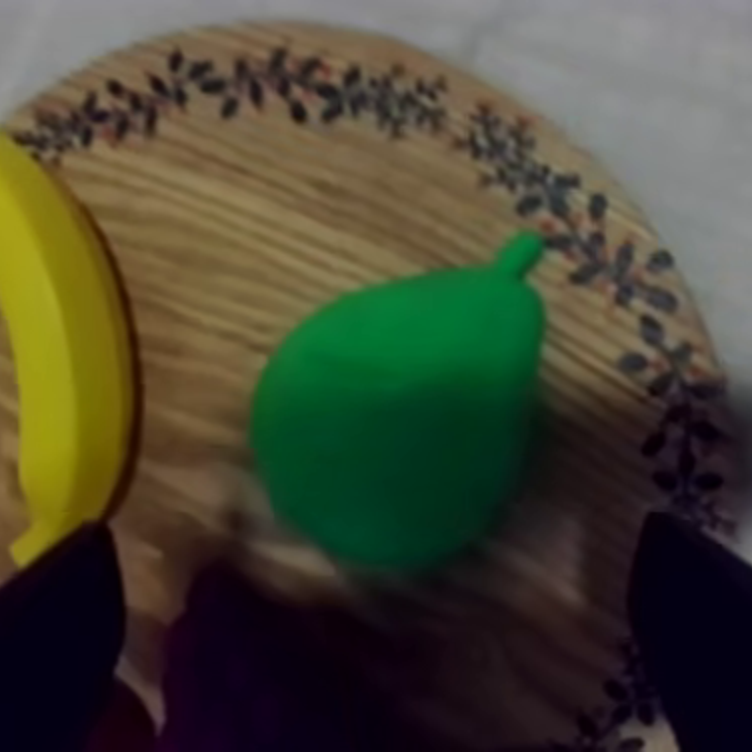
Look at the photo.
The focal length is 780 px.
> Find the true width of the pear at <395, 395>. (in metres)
around 0.073 metres
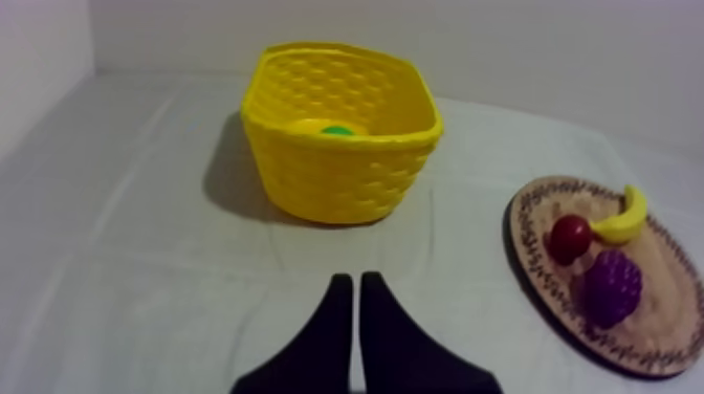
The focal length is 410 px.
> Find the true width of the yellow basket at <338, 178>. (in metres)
around 0.172 metres
